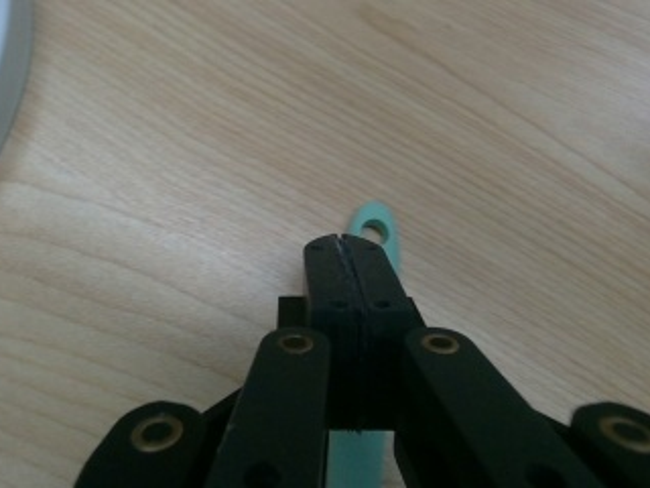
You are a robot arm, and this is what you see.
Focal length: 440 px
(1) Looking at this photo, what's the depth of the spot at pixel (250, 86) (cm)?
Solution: 13.1
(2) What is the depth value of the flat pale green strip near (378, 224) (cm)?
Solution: 12.6
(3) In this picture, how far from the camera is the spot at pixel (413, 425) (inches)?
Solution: 2.8
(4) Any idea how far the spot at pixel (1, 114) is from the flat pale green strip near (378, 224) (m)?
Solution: 0.107
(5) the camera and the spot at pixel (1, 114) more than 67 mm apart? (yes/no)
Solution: Yes.
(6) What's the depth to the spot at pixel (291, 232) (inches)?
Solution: 4.8
